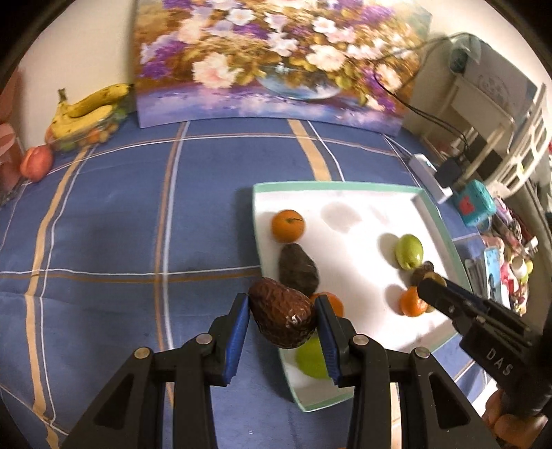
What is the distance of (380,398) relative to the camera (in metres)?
0.042

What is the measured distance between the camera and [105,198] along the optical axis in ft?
0.696

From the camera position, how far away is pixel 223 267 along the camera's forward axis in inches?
8.07

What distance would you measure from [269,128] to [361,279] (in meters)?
0.285

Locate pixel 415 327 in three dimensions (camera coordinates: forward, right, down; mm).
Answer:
(203, 165, 103)

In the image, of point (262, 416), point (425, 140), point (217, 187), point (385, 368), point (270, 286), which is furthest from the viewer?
point (425, 140)

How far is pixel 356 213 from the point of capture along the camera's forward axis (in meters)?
0.269

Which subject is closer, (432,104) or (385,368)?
(385,368)

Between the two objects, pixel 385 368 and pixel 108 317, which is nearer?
pixel 385 368

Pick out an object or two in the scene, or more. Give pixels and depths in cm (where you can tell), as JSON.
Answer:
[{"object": "peach", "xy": [36, 162]}, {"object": "dark brown wrinkled avocado", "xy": [281, 316], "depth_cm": 9.7}, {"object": "green fruit", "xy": [312, 356], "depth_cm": 14.8}]

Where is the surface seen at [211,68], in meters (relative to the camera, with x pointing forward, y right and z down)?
(0.255, -0.114, -0.294)

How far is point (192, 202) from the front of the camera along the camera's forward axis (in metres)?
0.233

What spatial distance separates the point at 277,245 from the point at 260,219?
36mm

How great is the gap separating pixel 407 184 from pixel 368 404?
1.302 feet

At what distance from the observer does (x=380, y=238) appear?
0.256 metres

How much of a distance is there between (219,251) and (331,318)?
154mm

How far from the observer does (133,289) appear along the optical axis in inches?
6.85

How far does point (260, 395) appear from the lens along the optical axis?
152 mm
